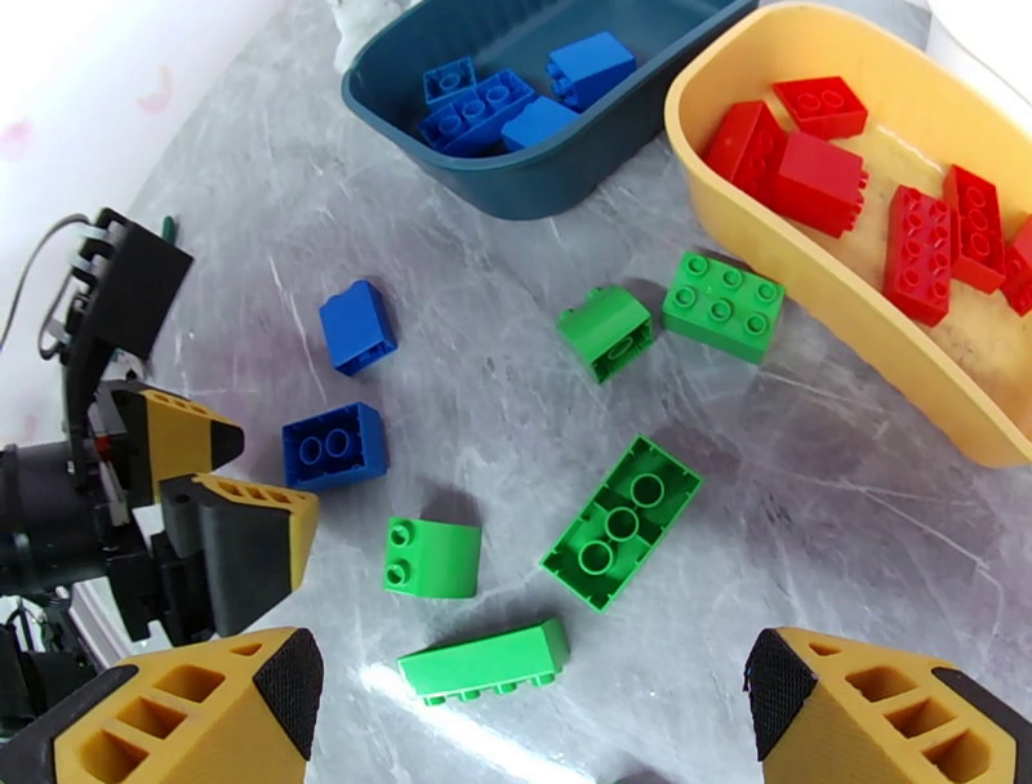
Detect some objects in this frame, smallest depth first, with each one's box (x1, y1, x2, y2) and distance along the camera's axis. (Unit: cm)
green toy brick: [397, 619, 569, 705], 18.6 cm
yellow plastic bin: [666, 4, 1032, 467], 19.0 cm
red toy brick: [882, 186, 956, 326], 19.1 cm
red toy brick: [771, 132, 868, 237], 20.1 cm
green toy brick: [542, 435, 703, 611], 20.6 cm
green toy brick: [383, 517, 481, 598], 20.9 cm
red toy brick: [704, 101, 786, 205], 21.0 cm
green toy brick: [557, 286, 653, 383], 21.1 cm
green toy brick: [662, 253, 784, 364], 21.3 cm
red toy brick: [773, 76, 868, 139], 22.3 cm
blue toy brick: [502, 97, 578, 151], 24.3 cm
blue toy brick: [547, 32, 636, 111], 24.6 cm
blue toy brick: [283, 402, 388, 491], 24.9 cm
blue toy brick: [320, 280, 397, 377], 26.0 cm
blue toy brick: [418, 70, 537, 156], 27.0 cm
dark blue plastic bin: [342, 0, 757, 219], 27.3 cm
blue toy brick: [423, 57, 477, 111], 28.6 cm

